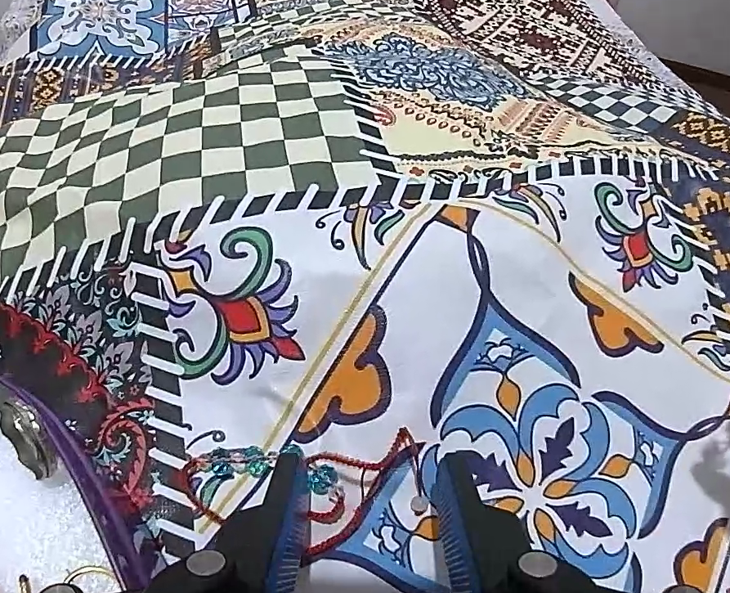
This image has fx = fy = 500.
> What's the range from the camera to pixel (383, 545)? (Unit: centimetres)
11.9
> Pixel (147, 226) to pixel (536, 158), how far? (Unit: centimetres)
14.1
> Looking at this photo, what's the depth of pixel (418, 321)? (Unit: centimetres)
14.2
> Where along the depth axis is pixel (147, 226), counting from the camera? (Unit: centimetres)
14.9
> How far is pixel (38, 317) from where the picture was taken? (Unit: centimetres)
14.6
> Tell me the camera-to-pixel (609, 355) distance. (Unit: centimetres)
14.8
